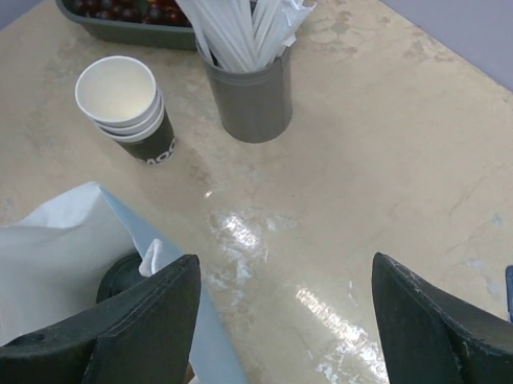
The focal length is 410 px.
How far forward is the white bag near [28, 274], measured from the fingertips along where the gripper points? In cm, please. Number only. 8.5
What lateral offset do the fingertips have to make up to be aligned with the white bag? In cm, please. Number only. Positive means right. -20.3
